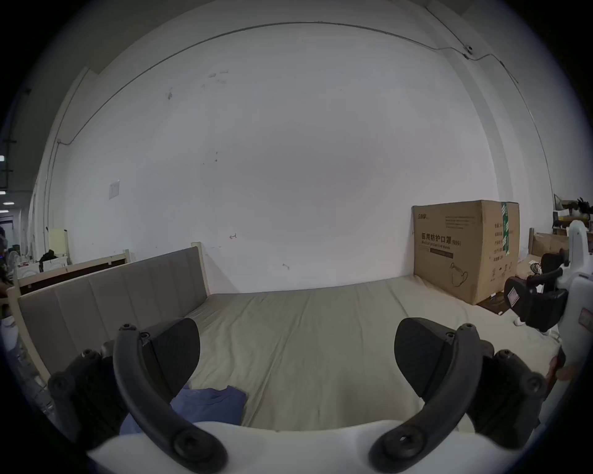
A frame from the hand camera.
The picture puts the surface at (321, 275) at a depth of 1119 millimeters.
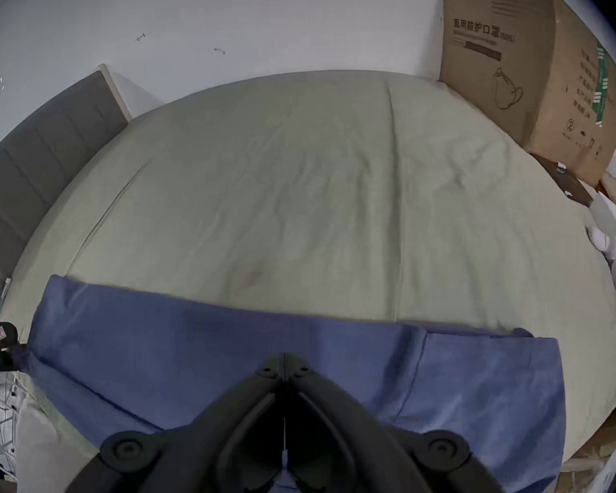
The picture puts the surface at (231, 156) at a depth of 346 millimeters.
